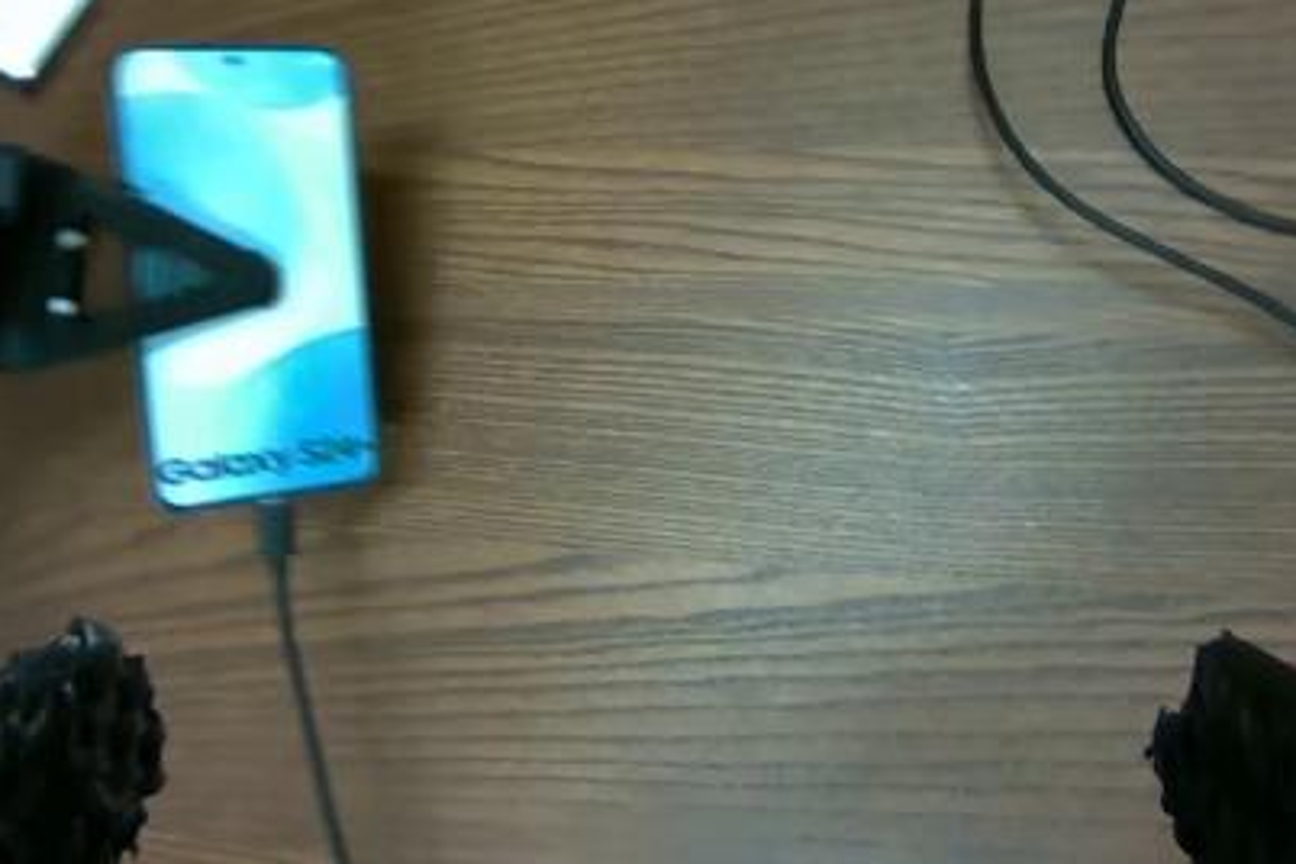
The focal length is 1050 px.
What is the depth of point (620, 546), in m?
0.404
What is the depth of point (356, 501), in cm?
42.8
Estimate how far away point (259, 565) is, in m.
0.429
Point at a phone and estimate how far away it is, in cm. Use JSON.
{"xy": [233, 114], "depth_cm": 35.6}
